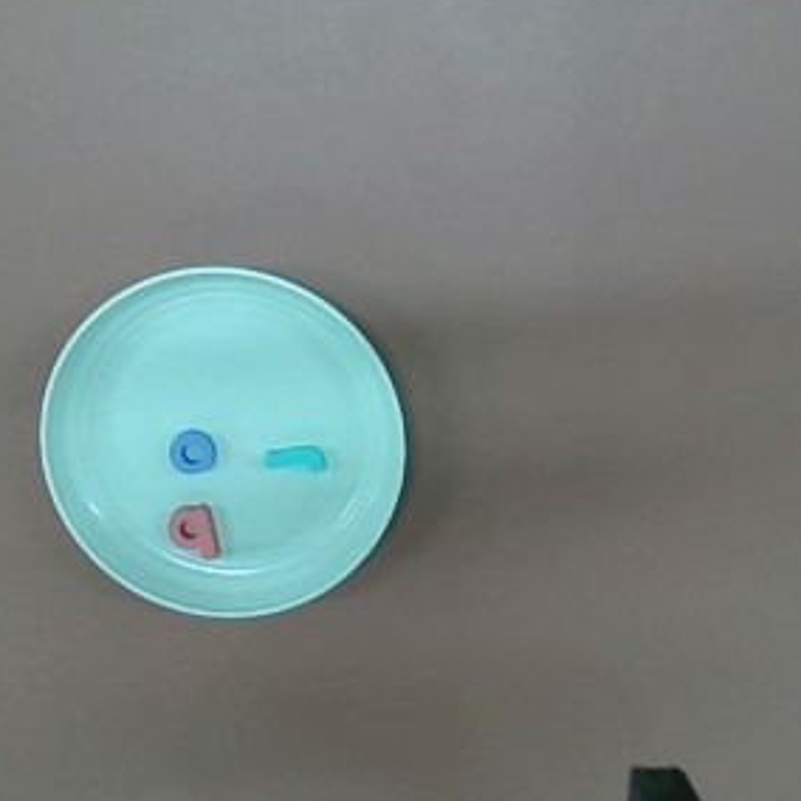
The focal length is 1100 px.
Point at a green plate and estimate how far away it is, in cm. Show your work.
Position in the image: (221, 438)
Endpoints: (94, 314), (351, 571)
Size in the image = √((351 − 94)² + (571 − 314)²) = 363 px
True size ≈ 19.8 cm
Depth = focal length × true size / size in the image = 1100 × 19.8 / 363 = 60.0 cm
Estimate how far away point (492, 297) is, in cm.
59.4
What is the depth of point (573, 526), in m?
0.622
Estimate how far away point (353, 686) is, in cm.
65.0
